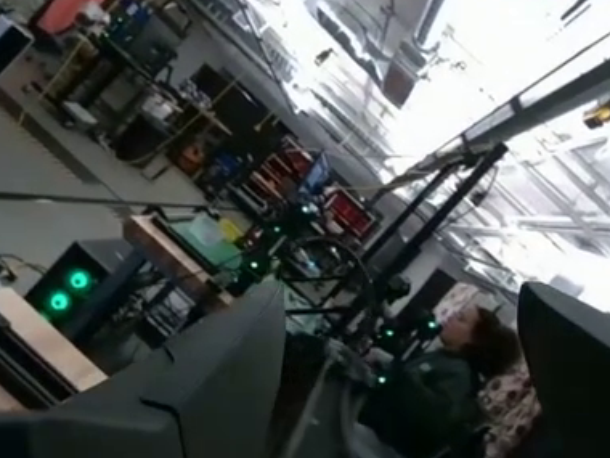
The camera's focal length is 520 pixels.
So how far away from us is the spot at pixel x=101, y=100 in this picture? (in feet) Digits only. 16.7
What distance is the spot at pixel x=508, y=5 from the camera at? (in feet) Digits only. 9.4
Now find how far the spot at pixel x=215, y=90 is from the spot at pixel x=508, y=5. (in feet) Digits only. 9.7
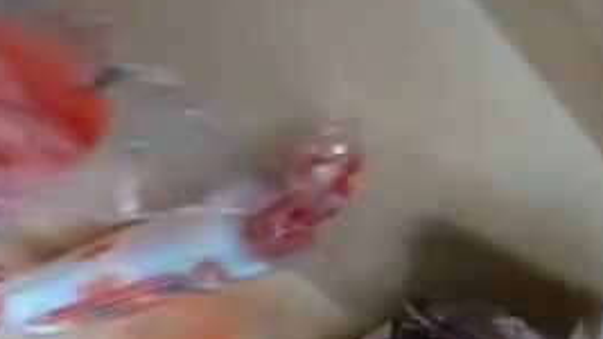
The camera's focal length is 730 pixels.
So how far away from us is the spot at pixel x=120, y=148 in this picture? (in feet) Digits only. 0.3
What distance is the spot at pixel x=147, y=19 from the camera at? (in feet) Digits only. 0.3
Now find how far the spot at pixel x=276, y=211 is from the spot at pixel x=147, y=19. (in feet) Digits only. 0.1
